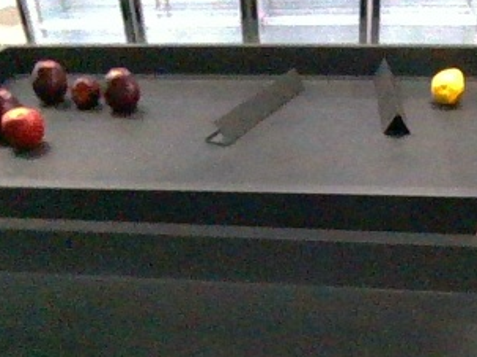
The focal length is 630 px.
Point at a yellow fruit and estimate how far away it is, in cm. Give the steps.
Location: (446, 85)
Edge pixels: (447, 68), (447, 107)
Apparent span = 107 - 68 = 39 px
Actual span ≈ 8.2 cm
Depth = focal length × actual span / apparent span = 630 × 8.2 / 39 = 132.5 cm
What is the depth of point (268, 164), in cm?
108.9
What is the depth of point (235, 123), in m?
1.227
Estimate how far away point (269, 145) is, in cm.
116.2
